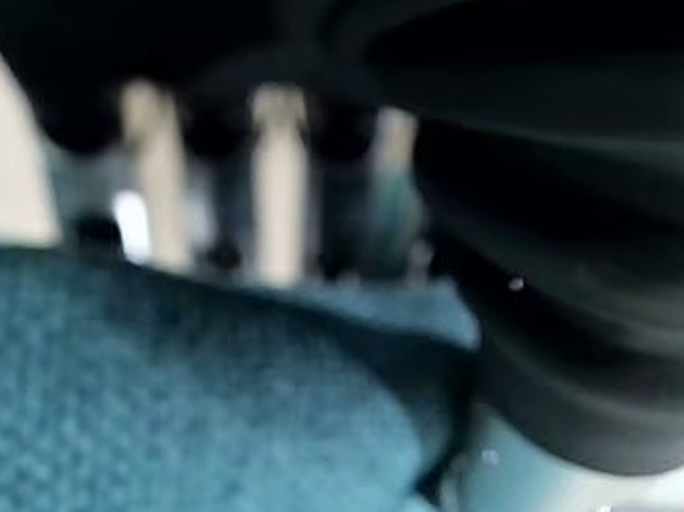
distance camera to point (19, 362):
8cm
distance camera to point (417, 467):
9cm
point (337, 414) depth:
9cm
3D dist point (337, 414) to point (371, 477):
1cm
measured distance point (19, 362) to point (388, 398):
5cm
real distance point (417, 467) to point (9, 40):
8cm
